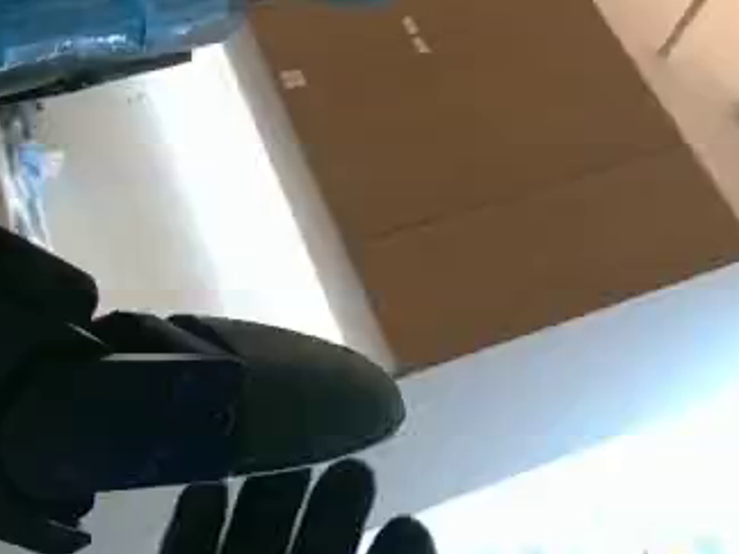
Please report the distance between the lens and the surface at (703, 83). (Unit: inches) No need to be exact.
98 inches
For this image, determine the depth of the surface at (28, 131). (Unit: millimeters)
2140 millimeters
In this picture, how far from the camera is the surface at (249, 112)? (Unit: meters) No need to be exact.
2.08 meters
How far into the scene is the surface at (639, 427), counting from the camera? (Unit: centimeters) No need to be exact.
108 centimeters
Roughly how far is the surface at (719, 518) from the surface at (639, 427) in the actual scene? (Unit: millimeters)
294 millimeters
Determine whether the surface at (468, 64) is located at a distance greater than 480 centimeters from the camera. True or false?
False
